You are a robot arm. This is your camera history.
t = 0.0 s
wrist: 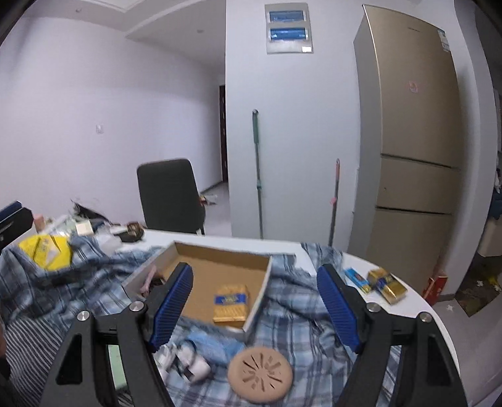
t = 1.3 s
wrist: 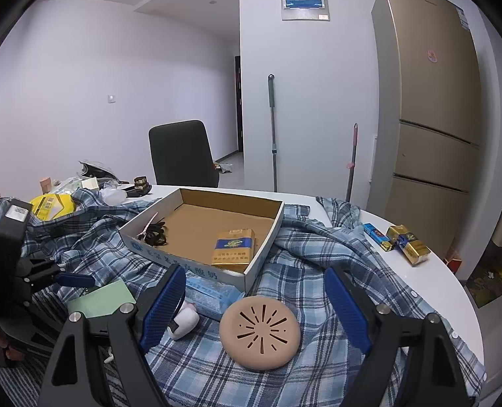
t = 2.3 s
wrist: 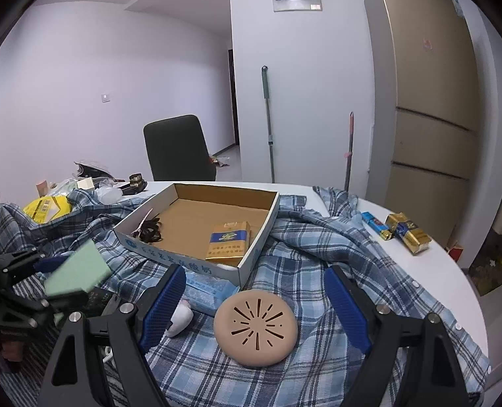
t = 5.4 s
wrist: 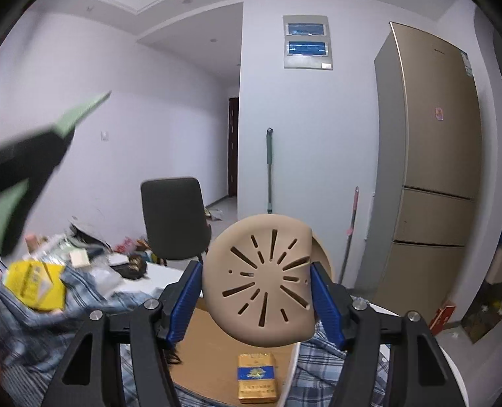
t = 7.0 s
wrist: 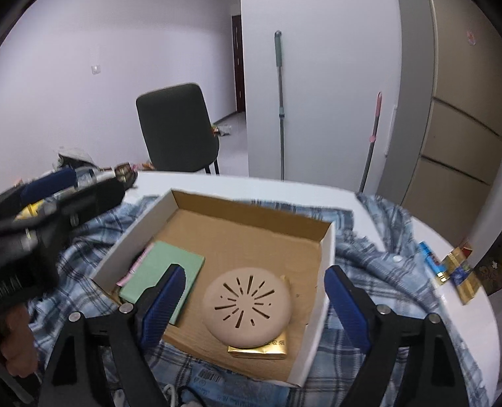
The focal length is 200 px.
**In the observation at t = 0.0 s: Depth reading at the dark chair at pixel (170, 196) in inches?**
Approximately 46.0 in.

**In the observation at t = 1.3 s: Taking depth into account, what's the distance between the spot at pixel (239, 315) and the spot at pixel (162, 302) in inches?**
It's about 4.7 in.

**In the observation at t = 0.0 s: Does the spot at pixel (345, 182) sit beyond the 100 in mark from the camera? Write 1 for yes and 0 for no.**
0

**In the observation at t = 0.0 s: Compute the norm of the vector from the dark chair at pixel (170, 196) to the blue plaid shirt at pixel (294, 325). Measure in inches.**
I get 42.6 in.

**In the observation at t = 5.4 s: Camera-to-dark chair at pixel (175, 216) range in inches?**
Roughly 42.9 in from the viewpoint.

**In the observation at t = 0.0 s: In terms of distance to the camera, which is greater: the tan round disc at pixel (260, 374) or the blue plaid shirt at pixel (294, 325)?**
I think the blue plaid shirt.

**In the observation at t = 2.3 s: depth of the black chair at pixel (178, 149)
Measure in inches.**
Approximately 43.8 in.

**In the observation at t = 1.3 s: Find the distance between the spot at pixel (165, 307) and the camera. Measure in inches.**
Looks like 3.0 in.

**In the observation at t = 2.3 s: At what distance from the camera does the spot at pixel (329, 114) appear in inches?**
Looks like 45.7 in.

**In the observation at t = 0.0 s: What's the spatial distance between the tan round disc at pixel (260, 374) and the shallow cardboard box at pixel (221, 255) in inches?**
Estimated: 10.8 in.

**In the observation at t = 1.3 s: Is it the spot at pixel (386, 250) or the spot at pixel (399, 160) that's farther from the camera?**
The spot at pixel (399, 160).

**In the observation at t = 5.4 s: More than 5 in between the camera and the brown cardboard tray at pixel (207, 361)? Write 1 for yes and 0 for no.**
1

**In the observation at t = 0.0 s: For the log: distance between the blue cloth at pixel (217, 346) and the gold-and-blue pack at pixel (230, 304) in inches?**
About 3.5 in apart.

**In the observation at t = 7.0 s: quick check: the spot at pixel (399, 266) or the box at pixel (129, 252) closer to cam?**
The spot at pixel (399, 266) is the nearer one.

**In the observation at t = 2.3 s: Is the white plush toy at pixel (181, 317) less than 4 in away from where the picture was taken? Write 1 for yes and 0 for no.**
0

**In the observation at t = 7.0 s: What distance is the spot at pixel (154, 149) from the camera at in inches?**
Roughly 39.9 in from the viewpoint.

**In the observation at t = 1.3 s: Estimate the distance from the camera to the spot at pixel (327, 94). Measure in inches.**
I'd estimate 43.8 in.

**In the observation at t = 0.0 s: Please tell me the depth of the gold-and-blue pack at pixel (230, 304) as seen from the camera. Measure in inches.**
11.7 in.

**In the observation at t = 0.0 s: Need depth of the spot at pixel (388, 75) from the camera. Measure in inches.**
It's about 24.2 in away.

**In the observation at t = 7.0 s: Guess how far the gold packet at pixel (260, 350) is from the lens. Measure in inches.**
About 5.4 in.

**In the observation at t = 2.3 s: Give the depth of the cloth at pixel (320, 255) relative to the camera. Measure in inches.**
The camera is 9.2 in from the cloth at pixel (320, 255).

